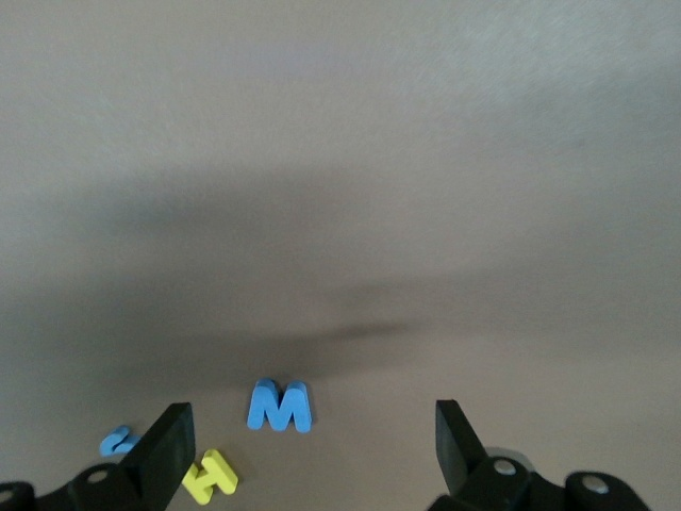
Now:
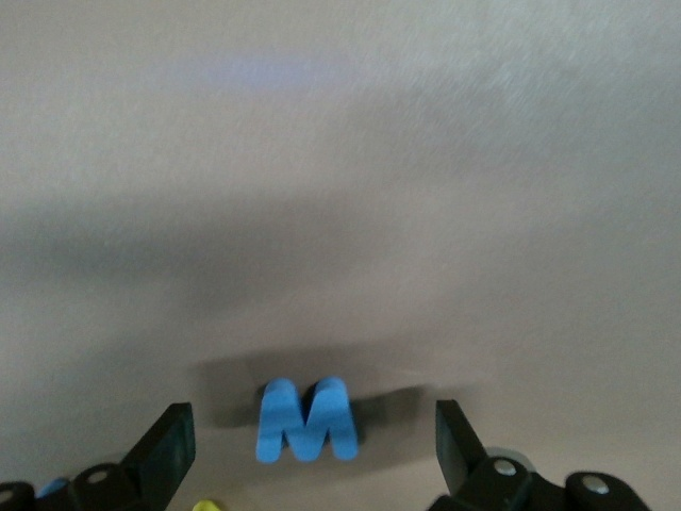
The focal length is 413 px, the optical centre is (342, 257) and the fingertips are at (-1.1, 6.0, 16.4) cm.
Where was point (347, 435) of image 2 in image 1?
[304, 418]
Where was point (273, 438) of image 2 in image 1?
[258, 414]
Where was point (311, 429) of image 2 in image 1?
[282, 412]
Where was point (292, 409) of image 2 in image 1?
[271, 399]
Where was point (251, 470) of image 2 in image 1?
[243, 431]
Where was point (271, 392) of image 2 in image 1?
[260, 387]
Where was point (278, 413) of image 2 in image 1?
[262, 400]
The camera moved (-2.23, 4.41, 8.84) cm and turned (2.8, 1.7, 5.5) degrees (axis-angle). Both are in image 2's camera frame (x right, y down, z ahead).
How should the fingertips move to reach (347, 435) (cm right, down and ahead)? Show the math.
Match in image 1: (304, 418)
Lens distortion: small
With the camera's turn undone = (304, 418) rotated by (-2.8, -1.7, -5.5) degrees = (308, 446)
Shift in x = 308 - 347 = -39 px
Pixels from centre = 308 - 342 = -34 px
Depth = (focal length × move right - pixels from centre × move ahead) / shift = (413 × (-2.23) - (-34) × 8.84) / (-39) = (-920.99 - (-300.56)) / (-39) = -620.43 / (-39) = 15.9 cm
Right of the camera = (x - centre x) × depth / focal length = (347 - 342) × 15.9 / 413 = 0.2 cm
Down from the camera = (y - centre y) × depth / focal length = (435 - 257) × 15.9 / 413 = 6.9 cm
From the fingertips = (right, down, depth) - fingertips = (0.2, 6.9, 15.9) - (-1.1, 6.0, 16.4) = (1.3, 0.9, -0.5) cm
Between the fingers? yes
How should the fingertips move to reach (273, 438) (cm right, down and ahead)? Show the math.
Match in image 1: (258, 414)
Lens distortion: small, but the parallax is too slight for a reliable depth
Depth ≈ 15.6 cm
Right of the camera = (x - centre x) × depth / focal length = (273 - 342) × 15.6 / 413 = -2.6 cm
Down from the camera = (y - centre y) × depth / focal length = (438 - 257) × 15.6 / 413 = 6.8 cm
From the fingertips = (right, down, depth) - fingertips = (-2.6, 6.8, 15.6) - (-1.1, 6.0, 16.4) = (-1.5, 0.8, -0.8) cm
Between the fingers? yes
